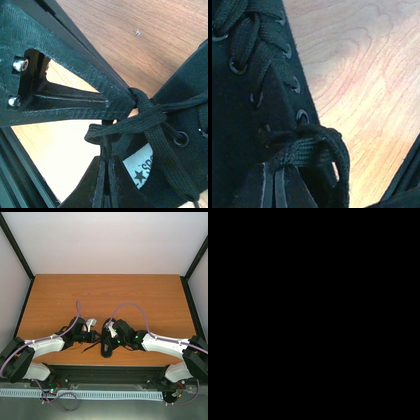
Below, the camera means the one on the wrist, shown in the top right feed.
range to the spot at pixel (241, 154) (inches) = 5
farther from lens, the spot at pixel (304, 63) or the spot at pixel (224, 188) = spot at pixel (304, 63)
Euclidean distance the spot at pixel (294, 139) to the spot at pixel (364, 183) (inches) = 7
